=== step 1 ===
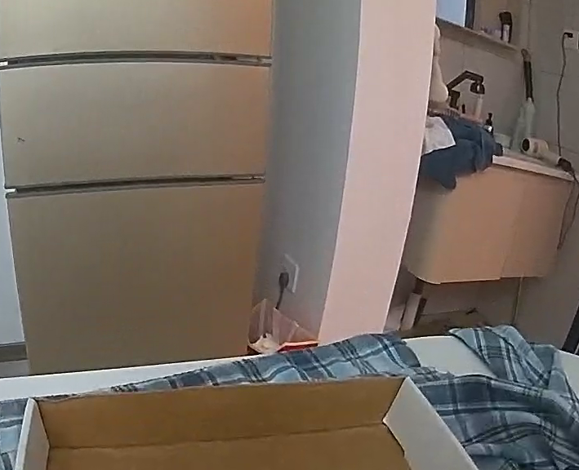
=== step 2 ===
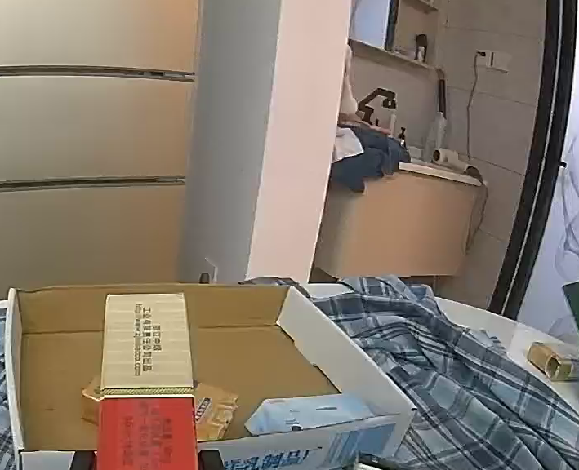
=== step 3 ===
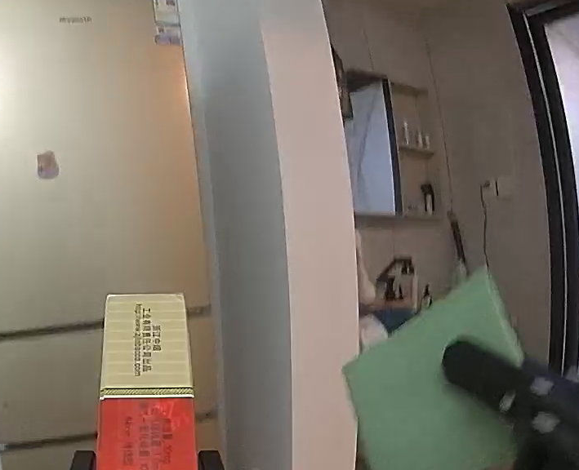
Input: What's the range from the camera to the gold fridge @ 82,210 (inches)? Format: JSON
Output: {"value_in": 40}
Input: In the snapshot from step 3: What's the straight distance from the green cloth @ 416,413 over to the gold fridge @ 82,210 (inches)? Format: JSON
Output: {"value_in": 38}
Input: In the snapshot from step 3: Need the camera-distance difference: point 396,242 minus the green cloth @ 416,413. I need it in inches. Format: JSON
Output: {"value_in": 76}
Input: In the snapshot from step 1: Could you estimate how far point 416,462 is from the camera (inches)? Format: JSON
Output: {"value_in": 12}
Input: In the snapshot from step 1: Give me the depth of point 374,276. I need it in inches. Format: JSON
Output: {"value_in": 56}
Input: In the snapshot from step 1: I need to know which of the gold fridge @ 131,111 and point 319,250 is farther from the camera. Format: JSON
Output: {"value": "point 319,250"}
